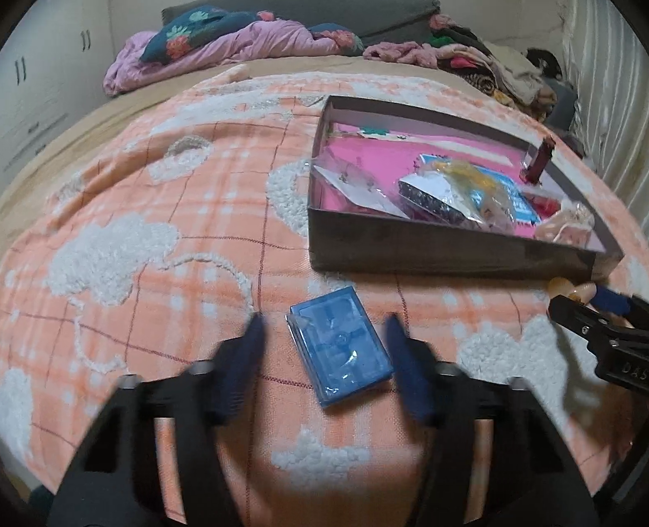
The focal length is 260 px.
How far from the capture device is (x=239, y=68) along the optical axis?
0.50m

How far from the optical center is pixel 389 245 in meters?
0.12

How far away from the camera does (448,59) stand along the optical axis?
1090mm

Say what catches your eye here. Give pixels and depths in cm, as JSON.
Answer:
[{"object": "orange plaid blanket", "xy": [157, 250], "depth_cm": 14.2}, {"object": "dark tray", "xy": [427, 252], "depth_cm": 12.4}, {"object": "small blue box", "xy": [340, 346], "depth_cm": 9.3}]

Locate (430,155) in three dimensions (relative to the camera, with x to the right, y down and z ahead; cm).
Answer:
(11.0, -11.1, 23.1)

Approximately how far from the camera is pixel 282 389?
0.10 metres

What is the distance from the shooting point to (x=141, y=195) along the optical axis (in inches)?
7.46

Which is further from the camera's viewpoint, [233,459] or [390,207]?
[390,207]

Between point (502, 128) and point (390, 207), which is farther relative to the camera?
point (502, 128)

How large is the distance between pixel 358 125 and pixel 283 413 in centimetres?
29.8

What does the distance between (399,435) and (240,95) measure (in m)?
0.54

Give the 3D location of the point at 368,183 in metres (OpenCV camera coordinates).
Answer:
(0.029, -0.052, 0.159)

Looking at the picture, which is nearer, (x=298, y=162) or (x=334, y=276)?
(x=334, y=276)

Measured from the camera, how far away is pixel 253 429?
0.292 ft

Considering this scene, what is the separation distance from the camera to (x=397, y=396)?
0.10 meters

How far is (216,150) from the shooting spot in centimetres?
22.5

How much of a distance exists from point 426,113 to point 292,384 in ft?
1.04

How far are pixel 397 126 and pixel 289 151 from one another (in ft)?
0.48
